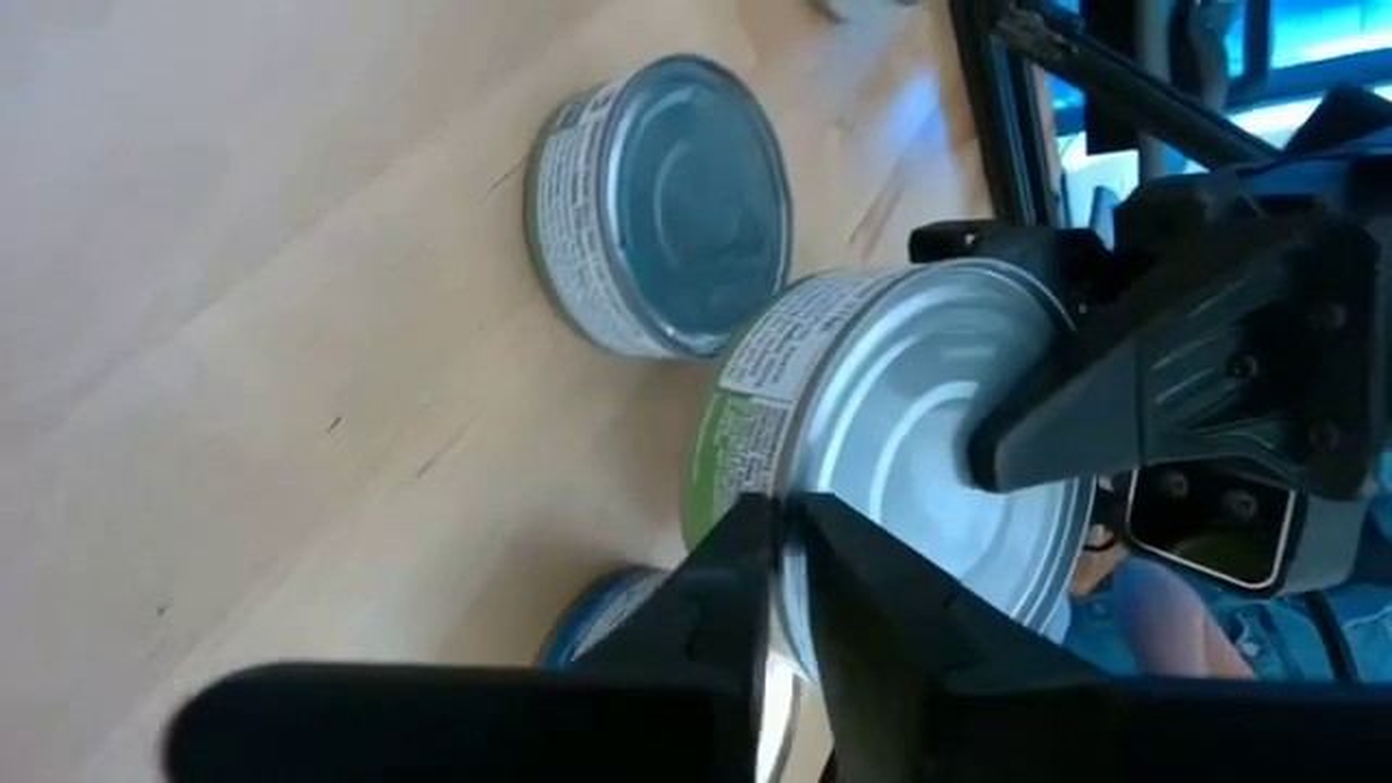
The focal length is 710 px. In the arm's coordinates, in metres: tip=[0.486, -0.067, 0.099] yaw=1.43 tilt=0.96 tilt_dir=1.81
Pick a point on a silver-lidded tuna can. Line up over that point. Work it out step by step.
Silver-lidded tuna can: at (660, 196)
Spot straight below the gripper: (422, 468)
Offset right in the picture ≈ 0.050 m
Offset up in the picture ≈ 0.070 m
Picture right, in the arm's axes = (cos(yaw), sin(yaw)) = (cos(1.43), sin(1.43)) = (0.140, 0.990)
Picture up, in the arm's axes = (-sin(yaw), cos(yaw)) = (-0.990, 0.140)
Move = offset right × picture right + offset up × picture up = 0.050 × (0.140, 0.990) + 0.070 × (-0.990, 0.140) = (-0.062, 0.059) m
Target = tip + move = (0.486, -0.067) + (-0.062, 0.059) = (0.424, -0.008) m
Length of the move = √((-0.062)² + 0.059²) = 0.086 m
Lined up already (within 0.02 m)? 0.086 ≥ 0.02, so no
